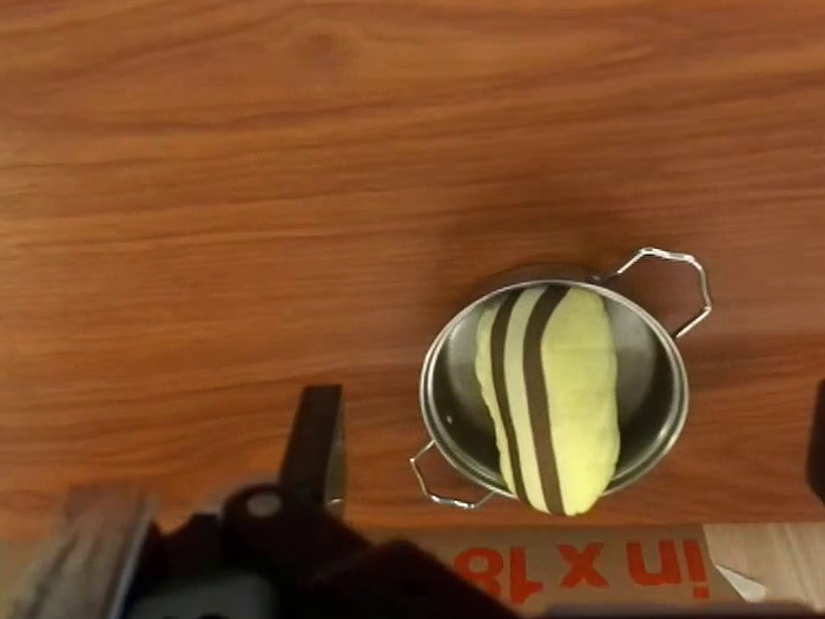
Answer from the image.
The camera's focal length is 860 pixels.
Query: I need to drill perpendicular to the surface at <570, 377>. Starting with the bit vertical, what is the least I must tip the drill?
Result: 25°
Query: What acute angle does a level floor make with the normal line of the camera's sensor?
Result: 62°
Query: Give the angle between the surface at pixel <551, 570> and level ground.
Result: 66°
